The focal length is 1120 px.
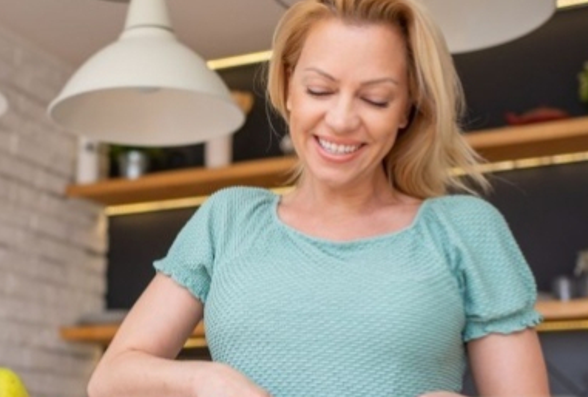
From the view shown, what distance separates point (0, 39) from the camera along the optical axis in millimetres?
4260

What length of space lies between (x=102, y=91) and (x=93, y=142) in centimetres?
218

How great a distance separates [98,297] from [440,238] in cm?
347

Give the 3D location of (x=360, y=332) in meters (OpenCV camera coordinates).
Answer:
(0.09, 0.18, 1.48)

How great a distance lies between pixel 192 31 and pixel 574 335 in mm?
1860

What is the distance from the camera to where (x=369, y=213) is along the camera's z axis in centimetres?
162

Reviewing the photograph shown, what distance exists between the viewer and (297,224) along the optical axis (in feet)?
5.34

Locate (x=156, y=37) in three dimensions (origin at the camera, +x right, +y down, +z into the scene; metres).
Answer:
(-0.29, -0.34, 2.38)

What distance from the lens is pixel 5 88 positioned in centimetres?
424

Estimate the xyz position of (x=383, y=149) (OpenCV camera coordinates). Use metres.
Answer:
(0.12, -0.07, 1.56)

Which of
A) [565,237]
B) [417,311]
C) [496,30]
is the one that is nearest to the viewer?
[417,311]

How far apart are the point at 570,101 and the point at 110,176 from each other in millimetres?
1884

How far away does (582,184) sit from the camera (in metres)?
4.25

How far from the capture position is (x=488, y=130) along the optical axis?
168 inches

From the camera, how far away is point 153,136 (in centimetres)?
262

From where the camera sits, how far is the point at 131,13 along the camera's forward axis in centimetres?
245

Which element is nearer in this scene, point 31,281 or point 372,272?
point 372,272

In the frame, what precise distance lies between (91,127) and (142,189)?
2.03m

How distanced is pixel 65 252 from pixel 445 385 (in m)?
3.30

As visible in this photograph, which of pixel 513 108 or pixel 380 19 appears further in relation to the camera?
pixel 513 108

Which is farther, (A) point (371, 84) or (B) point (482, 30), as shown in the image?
(B) point (482, 30)

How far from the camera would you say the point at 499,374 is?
1486mm

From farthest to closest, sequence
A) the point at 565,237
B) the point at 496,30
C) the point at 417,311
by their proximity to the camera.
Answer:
1. the point at 565,237
2. the point at 496,30
3. the point at 417,311
